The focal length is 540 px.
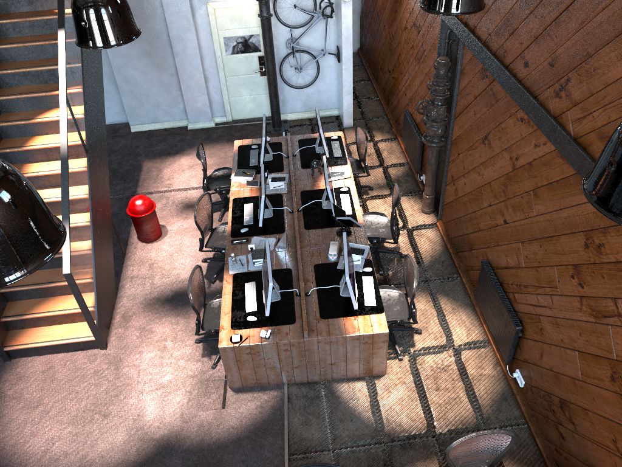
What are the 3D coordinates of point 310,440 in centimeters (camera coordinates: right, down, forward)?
(0, 208, 543)

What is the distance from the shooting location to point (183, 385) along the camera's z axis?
600cm

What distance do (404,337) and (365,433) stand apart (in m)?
1.34

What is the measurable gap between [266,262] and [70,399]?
106 inches

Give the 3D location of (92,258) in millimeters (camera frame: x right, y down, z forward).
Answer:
(-2600, 293, 6413)

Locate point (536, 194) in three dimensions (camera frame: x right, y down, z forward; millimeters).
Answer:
(2014, -350, 4807)

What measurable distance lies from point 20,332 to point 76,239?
1.49m

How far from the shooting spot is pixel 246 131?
33.7 ft

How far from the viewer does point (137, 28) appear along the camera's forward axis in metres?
3.75

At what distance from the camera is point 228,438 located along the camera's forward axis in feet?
18.0

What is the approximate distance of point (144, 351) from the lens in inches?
252

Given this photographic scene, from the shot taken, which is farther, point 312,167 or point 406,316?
point 312,167

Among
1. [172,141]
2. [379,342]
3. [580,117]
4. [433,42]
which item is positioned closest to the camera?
[580,117]

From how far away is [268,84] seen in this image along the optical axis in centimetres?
974

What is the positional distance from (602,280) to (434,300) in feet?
9.61

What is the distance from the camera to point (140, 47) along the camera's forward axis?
9551mm

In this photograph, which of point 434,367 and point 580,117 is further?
point 434,367

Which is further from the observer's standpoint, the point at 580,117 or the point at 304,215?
the point at 304,215

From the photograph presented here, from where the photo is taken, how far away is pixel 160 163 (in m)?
9.57

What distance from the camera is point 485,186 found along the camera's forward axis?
6001 millimetres

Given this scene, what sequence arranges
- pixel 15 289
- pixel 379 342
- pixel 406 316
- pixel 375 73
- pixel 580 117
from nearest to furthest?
pixel 580 117 → pixel 379 342 → pixel 406 316 → pixel 15 289 → pixel 375 73

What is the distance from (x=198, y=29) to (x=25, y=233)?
850cm

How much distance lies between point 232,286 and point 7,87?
3.99 meters
